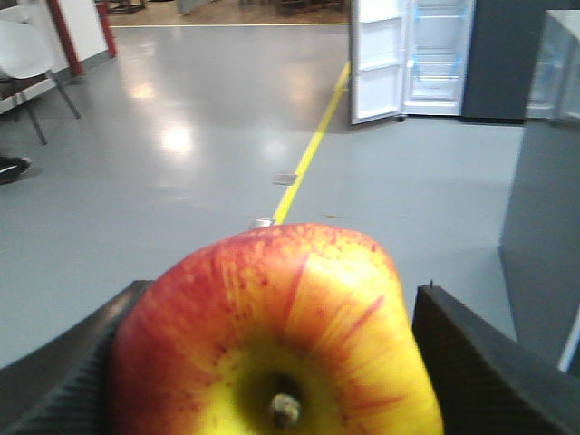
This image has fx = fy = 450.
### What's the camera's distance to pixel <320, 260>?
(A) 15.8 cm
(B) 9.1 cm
B

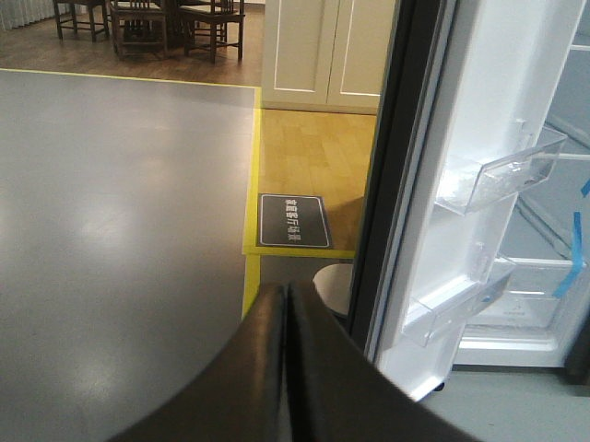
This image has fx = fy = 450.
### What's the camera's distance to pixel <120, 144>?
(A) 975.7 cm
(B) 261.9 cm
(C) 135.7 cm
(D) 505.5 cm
B

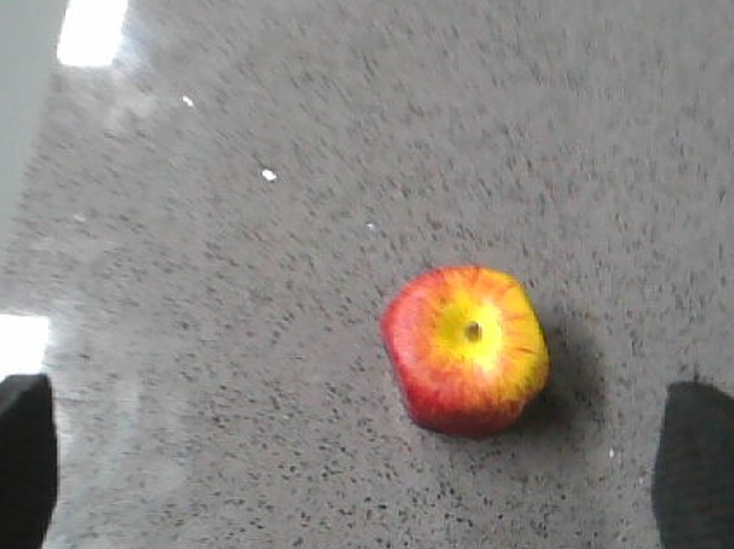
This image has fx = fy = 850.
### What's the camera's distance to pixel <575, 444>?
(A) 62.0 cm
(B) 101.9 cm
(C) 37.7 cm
C

